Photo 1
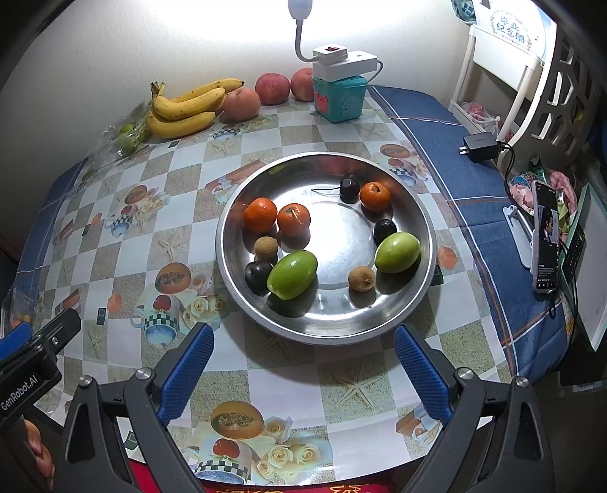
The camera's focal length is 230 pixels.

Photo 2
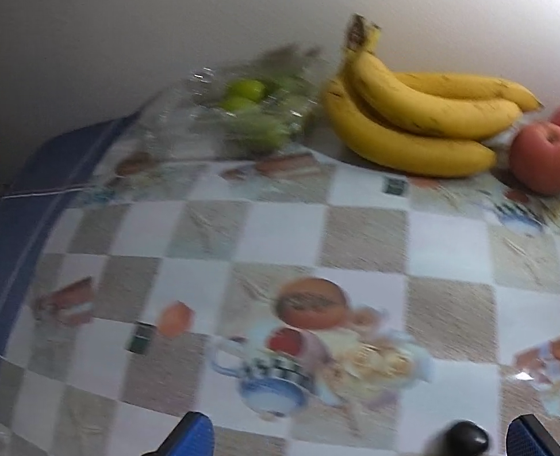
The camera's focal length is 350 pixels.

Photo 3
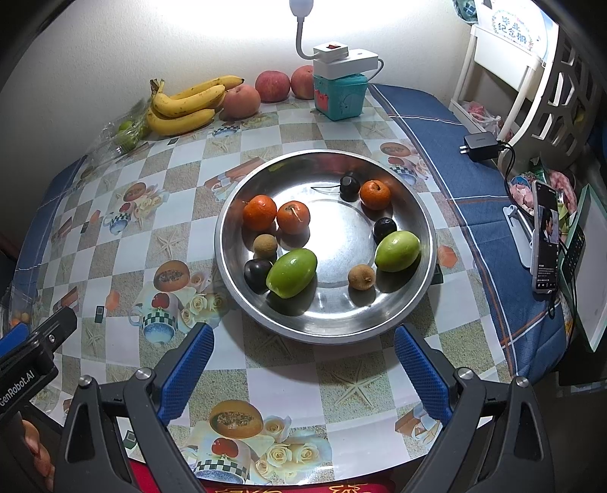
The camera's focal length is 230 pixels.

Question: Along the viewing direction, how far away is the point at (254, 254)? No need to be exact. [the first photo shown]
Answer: 26 centimeters

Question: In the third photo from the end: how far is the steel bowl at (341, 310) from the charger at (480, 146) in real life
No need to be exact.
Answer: 39 centimeters

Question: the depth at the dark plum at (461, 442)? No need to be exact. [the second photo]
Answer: 15 centimeters

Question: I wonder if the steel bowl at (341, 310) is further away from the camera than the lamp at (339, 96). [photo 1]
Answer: no

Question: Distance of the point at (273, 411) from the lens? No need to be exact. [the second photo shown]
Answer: 20 centimeters

